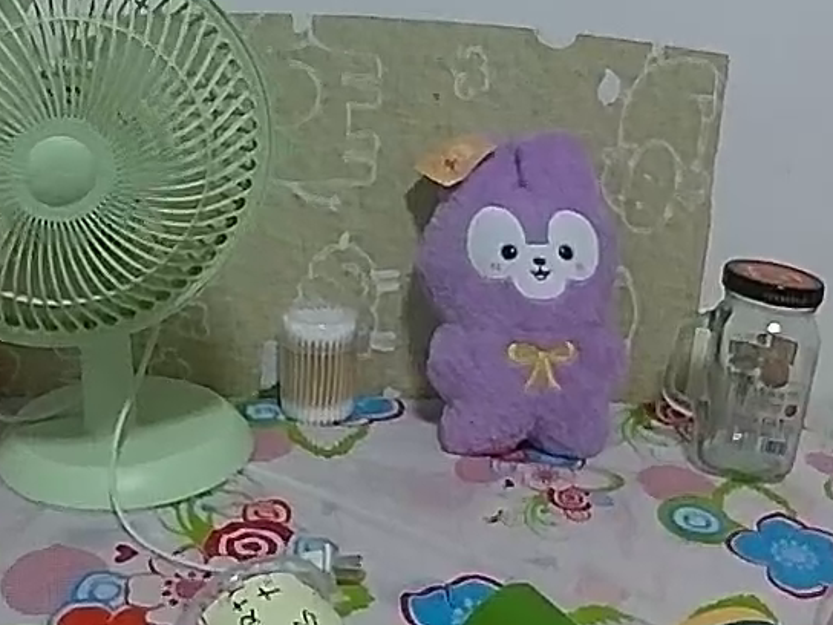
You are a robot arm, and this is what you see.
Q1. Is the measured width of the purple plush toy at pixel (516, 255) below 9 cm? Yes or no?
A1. No.

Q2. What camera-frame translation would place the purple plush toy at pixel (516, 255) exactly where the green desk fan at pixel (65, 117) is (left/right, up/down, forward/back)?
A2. Left 25.4 cm, then up 3.3 cm, then back 18.0 cm.

